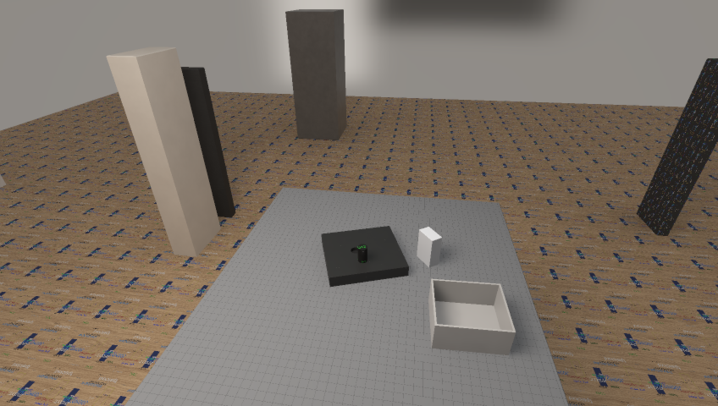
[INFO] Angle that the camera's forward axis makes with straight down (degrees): 59
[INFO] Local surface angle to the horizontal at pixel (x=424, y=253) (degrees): 90
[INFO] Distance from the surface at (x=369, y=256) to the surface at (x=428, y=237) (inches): 6.1
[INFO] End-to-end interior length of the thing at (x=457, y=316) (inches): 5.5
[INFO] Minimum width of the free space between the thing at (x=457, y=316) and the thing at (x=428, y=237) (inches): 4.4
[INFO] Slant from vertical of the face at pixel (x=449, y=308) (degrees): 90
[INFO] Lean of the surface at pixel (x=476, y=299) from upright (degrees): 0
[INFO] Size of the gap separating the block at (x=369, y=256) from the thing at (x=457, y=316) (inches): 3.6
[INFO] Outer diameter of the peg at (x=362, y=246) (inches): 0.9
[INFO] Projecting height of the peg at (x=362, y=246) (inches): 1.6
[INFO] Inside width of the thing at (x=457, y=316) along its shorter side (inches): 4.7
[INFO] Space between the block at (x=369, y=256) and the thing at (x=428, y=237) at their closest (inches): 1.8
